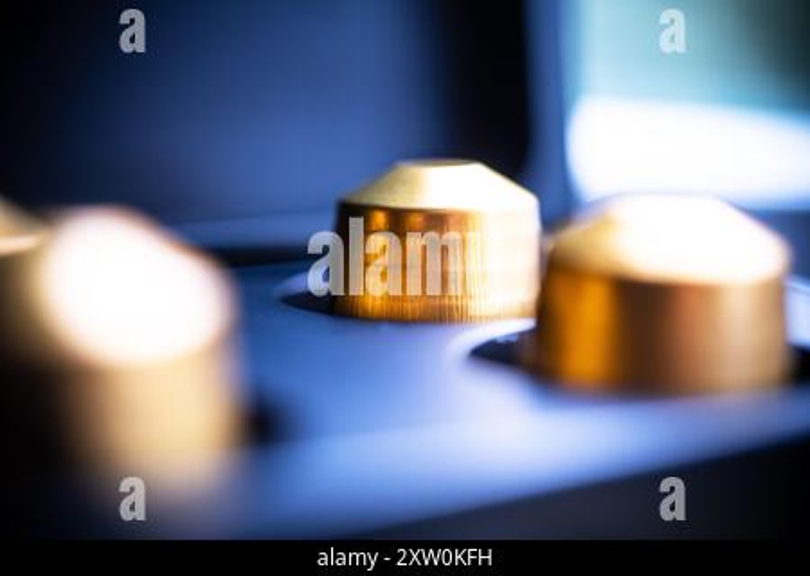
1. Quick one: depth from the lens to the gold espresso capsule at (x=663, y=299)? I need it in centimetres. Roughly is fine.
about 21 centimetres
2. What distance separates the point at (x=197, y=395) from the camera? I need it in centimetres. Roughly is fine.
about 21 centimetres
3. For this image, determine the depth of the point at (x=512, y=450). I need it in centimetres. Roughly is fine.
about 20 centimetres
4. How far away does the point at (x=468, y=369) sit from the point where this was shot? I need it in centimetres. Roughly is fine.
about 22 centimetres
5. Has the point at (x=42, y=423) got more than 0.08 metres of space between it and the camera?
yes
